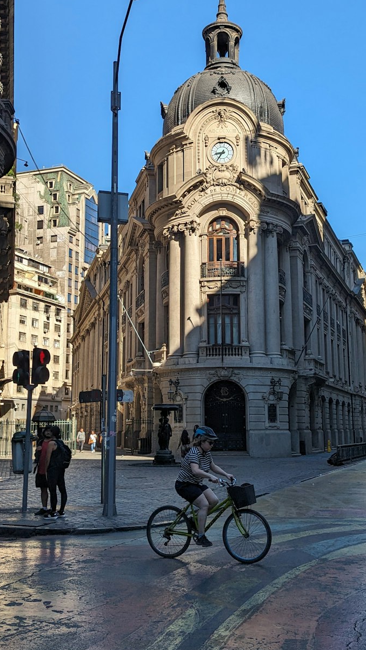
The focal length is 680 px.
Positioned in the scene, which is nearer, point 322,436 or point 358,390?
point 322,436

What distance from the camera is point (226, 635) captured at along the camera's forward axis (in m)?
5.67

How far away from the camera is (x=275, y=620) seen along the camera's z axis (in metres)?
6.06

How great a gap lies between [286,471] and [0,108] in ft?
55.9

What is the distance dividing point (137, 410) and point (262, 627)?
42.4 metres

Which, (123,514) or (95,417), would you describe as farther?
(95,417)

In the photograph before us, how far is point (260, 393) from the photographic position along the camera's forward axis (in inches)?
1541

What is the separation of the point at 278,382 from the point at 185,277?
27.4ft

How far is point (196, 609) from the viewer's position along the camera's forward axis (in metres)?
6.45

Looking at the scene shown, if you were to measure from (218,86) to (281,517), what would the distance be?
120 feet

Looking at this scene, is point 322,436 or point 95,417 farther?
point 95,417

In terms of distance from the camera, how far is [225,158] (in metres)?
41.6

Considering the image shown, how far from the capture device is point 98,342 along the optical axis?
239ft

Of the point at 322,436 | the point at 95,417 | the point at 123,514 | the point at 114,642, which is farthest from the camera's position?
the point at 95,417

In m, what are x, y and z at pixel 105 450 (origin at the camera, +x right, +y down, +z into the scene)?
(-1.69, 2.75, 15.01)

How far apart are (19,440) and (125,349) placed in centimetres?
3985

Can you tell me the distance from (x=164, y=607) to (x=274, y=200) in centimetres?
3695

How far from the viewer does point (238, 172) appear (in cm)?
4036

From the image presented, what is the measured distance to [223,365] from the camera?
3867cm

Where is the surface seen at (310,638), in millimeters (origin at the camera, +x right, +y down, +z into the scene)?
(1037, 2556, 5531)

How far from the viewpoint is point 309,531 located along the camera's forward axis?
11017 millimetres

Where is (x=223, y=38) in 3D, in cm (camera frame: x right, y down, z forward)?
(291, -2052, 4839)

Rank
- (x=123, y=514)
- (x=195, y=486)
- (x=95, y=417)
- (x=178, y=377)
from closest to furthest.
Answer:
(x=195, y=486) < (x=123, y=514) < (x=178, y=377) < (x=95, y=417)
